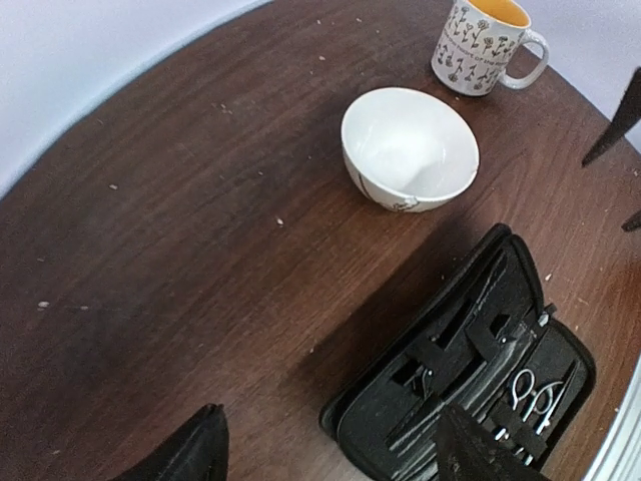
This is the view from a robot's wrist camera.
the spot at x=351, y=243 depth from viewpoint: 29.7cm
distance the spot at x=403, y=190 to the spot at x=539, y=428: 25.9cm
range to the spot at x=403, y=190: 30.7cm
front-most of the spot at x=185, y=389, the spot at x=280, y=241: The spot at x=185, y=389
nearer item, the spot at x=525, y=202 vs the spot at x=80, y=383: The spot at x=80, y=383
3D distance between the spot at x=351, y=243 and the spot at x=80, y=383: 28.4cm
the spot at x=539, y=428 distance to camera: 23.7cm
